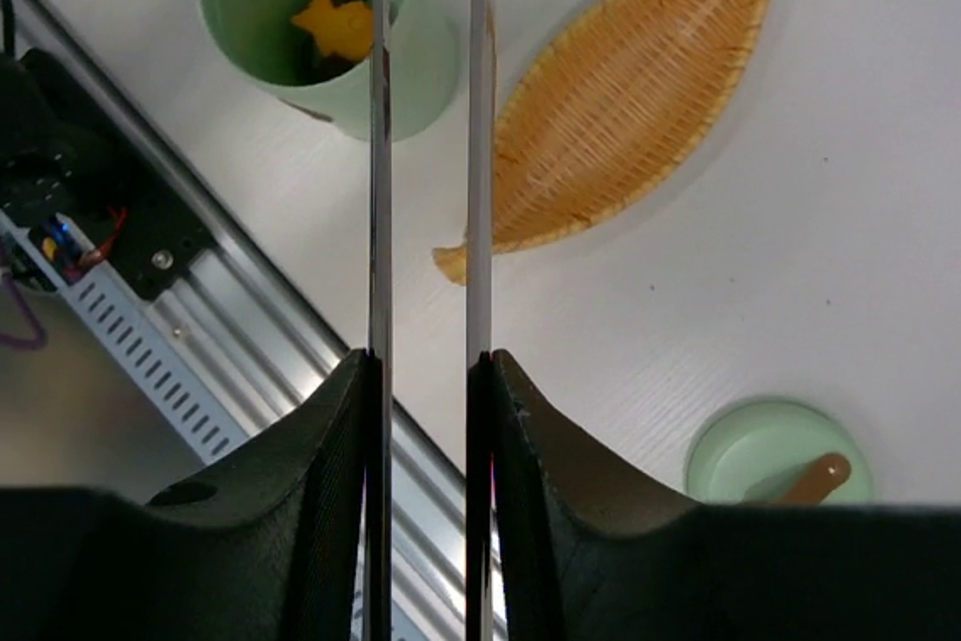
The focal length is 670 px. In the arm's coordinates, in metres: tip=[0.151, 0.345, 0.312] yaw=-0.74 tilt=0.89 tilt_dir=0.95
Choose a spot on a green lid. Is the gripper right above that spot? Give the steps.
Green lid: at (756, 450)
Going straight down, the gripper lands at: (499, 298)
Gap right in the image ~ 0.159 m
Gap up in the image ~ -0.090 m
Image right, in the arm's axes = (cos(yaw), sin(yaw)) = (cos(-0.74), sin(-0.74)) = (0.738, -0.674)
Image up, in the arm's axes = (-sin(yaw), cos(yaw)) = (0.674, 0.738)
Move = gap right * image right + gap up * image up = 0.159 * (0.738, -0.674) + (-0.090) * (0.674, 0.738) = (0.057, -0.174) m
Target = tip + move = (0.151, 0.345) + (0.057, -0.174) = (0.208, 0.171) m
Distance to move = sqrt(0.057**2 + (-0.174)**2) = 0.183 m
Lined up (within 0.02 m)? 0.183 >= 0.02, so no
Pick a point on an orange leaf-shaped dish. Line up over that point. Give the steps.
Orange leaf-shaped dish: at (633, 85)
Going straight down, the gripper lands at: (499, 298)
Gap right in the image ~ 0.085 m
Gap up in the image ~ 0.137 m
Image right, in the arm's axes = (cos(yaw), sin(yaw)) = (cos(-0.74), sin(-0.74)) = (0.738, -0.674)
Image up, in the arm's axes = (-sin(yaw), cos(yaw)) = (0.674, 0.738)
Move = gap right * image right + gap up * image up = 0.085 * (0.738, -0.674) + 0.137 * (0.674, 0.738) = (0.155, 0.044) m
Target = tip + move = (0.151, 0.345) + (0.155, 0.044) = (0.306, 0.389) m
Distance to move = sqrt(0.155**2 + 0.044**2) = 0.161 m
Already lined up (within 0.02 m)? 0.161 >= 0.02, so no
